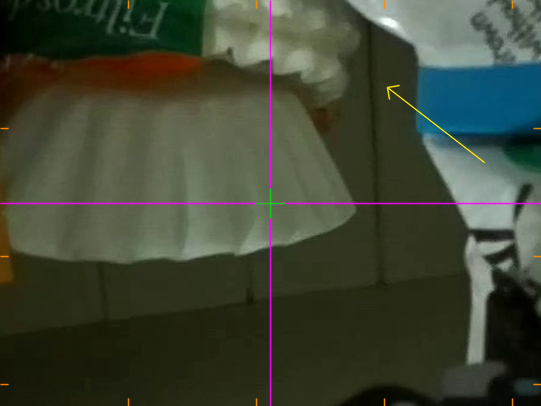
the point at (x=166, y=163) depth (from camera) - 25 centimeters
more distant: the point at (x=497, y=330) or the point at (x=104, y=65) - the point at (x=104, y=65)
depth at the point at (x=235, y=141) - 26 centimeters
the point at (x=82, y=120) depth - 25 centimeters
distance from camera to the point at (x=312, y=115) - 31 centimeters
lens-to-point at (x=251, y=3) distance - 25 centimeters
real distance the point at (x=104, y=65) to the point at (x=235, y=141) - 4 centimeters
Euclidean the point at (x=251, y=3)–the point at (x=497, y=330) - 13 centimeters
